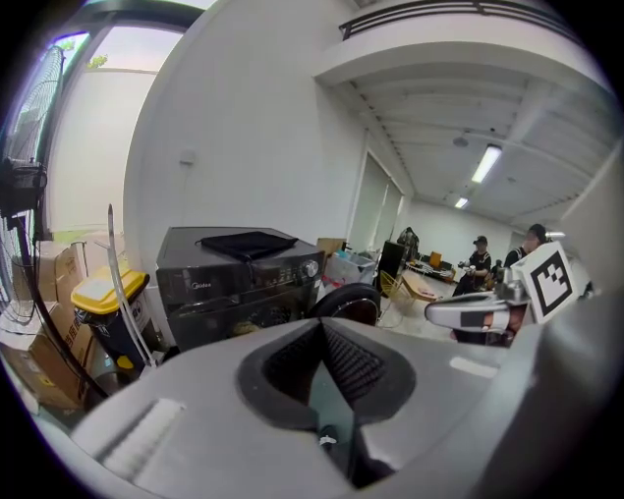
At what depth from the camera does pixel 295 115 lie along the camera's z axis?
1.016 m

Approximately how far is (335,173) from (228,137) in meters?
1.172

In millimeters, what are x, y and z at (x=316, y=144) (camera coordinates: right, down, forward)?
(47, -1031, 1284)

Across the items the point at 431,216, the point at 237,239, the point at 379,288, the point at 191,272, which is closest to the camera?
the point at 191,272

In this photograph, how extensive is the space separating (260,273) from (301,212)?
3.605 feet

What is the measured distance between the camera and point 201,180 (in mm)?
764

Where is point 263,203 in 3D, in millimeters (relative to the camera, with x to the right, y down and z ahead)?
(-384, -365, 1127)

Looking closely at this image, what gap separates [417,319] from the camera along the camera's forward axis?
1938 mm

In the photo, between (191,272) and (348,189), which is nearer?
(191,272)

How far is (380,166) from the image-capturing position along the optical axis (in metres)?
2.604

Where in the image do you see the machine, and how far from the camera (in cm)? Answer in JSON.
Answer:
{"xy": [242, 277], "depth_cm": 37.9}

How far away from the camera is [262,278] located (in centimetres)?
42.6

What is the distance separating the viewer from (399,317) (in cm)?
195.5

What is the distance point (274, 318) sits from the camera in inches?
20.32

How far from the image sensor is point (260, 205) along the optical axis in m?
1.114

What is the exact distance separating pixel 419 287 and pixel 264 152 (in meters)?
2.788

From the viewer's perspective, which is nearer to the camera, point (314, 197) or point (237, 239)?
point (237, 239)

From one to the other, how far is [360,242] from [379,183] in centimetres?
135.8
